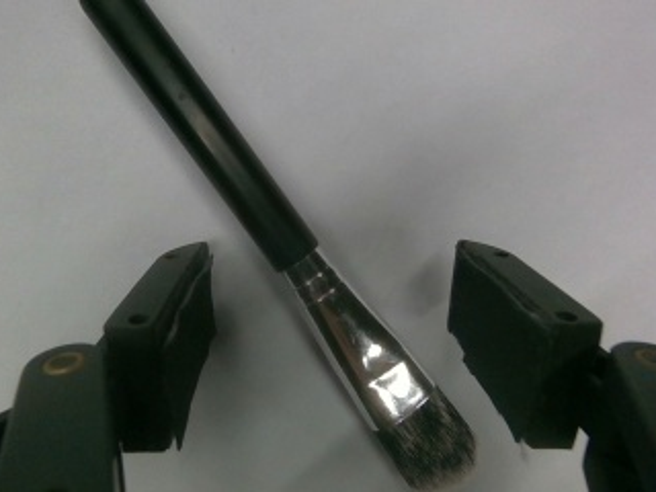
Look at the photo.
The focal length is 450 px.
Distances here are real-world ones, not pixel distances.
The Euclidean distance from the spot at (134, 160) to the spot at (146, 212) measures 0.012 m.
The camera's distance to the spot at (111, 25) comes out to 0.087 m.
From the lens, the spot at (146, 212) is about 0.100 m away.
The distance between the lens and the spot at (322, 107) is 0.108 m.
